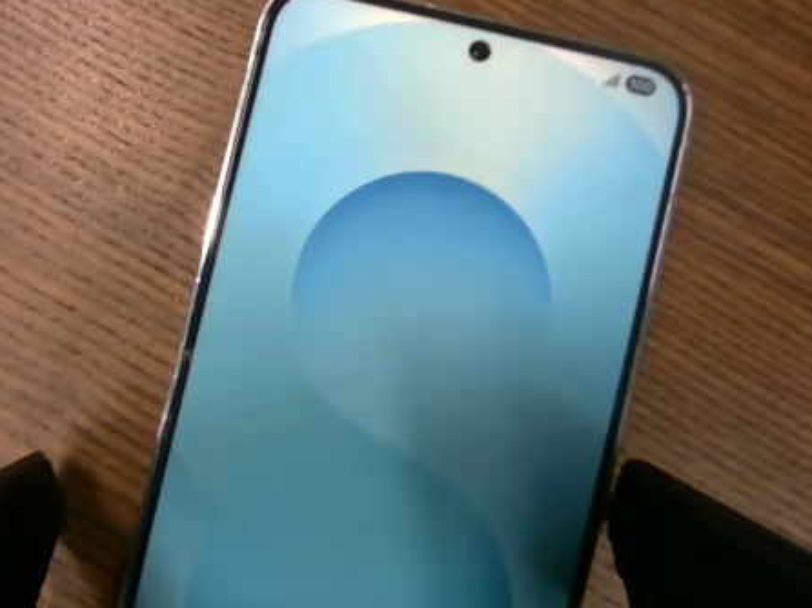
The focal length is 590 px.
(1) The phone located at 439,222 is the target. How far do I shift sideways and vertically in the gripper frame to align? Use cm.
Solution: Right: 1.7 centimetres, up: 3.7 centimetres
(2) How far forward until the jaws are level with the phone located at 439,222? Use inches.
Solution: About 0.9 inches
